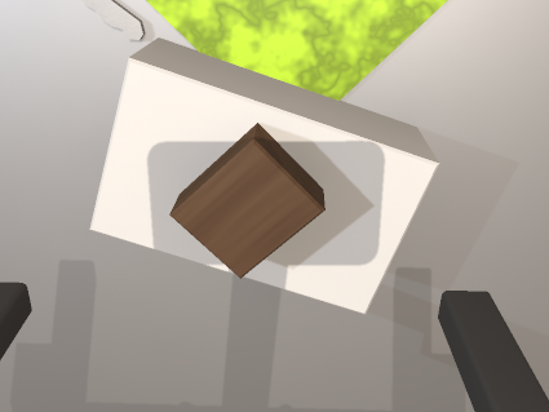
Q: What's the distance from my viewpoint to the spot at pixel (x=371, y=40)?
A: Roughly 7.2 inches
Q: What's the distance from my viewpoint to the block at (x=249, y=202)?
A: Roughly 6.0 inches
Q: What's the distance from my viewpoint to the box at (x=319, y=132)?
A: Roughly 6.3 inches
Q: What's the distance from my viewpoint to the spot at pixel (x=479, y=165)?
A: Roughly 7.9 inches
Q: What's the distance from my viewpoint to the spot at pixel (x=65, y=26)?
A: Roughly 7.4 inches
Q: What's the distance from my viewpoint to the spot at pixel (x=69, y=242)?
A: Roughly 8.8 inches
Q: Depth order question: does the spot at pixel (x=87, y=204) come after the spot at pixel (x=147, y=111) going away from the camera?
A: Yes
